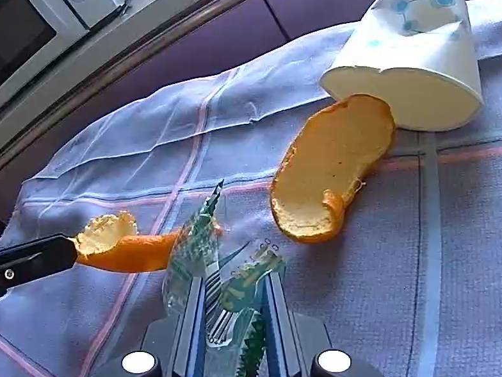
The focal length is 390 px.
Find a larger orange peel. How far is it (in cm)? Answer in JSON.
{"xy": [329, 172], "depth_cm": 17.8}
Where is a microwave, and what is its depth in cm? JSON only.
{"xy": [12, 37], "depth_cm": 73.7}
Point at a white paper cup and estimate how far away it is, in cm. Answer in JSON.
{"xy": [415, 63], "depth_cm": 15.5}
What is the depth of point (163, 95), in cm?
38.7
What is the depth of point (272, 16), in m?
0.584
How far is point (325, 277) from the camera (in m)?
0.159
